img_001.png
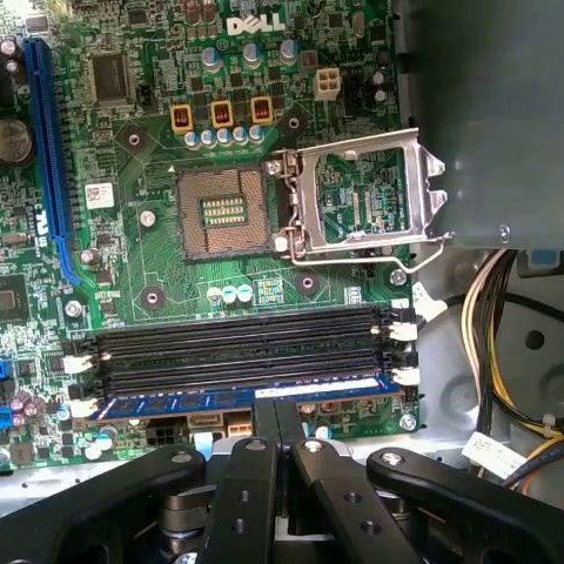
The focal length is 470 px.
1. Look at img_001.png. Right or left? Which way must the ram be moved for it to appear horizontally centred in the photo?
right
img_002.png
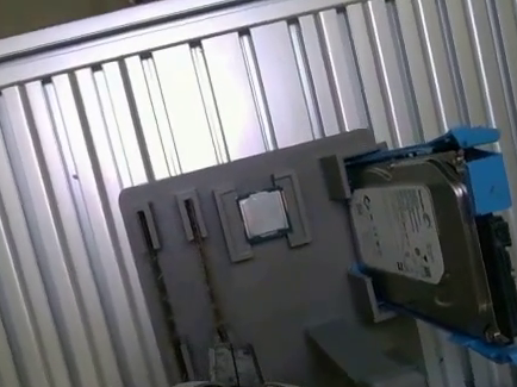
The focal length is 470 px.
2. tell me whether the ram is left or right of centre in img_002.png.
left
